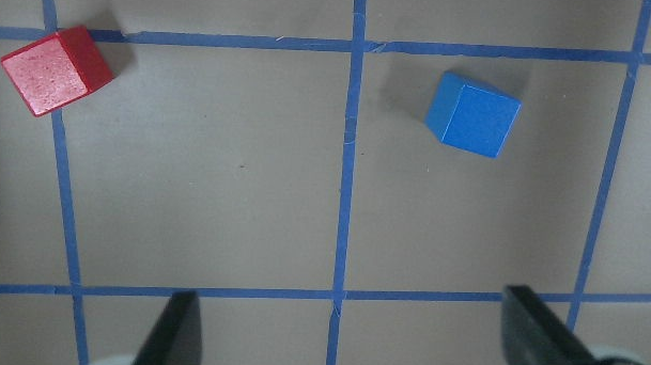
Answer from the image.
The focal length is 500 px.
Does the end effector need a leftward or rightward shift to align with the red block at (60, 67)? left
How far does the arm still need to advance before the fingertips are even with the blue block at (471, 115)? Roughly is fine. 0.22 metres
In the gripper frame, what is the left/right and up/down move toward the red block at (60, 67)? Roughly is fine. left by 0.19 metres / up by 0.07 metres
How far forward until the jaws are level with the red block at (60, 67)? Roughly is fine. 0.20 metres
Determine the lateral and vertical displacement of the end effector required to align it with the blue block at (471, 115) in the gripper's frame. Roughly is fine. right by 0.11 metres / up by 0.04 metres
